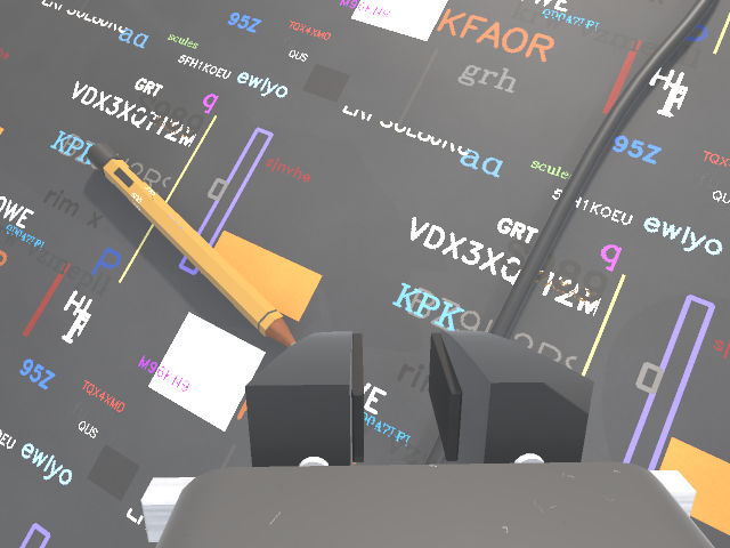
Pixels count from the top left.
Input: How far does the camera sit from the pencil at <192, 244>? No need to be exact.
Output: 7 inches
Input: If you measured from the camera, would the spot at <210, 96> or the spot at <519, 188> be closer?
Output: the spot at <519, 188>
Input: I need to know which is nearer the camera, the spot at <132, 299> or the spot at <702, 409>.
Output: the spot at <702, 409>
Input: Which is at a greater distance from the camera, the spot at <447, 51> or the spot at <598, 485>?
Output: the spot at <447, 51>
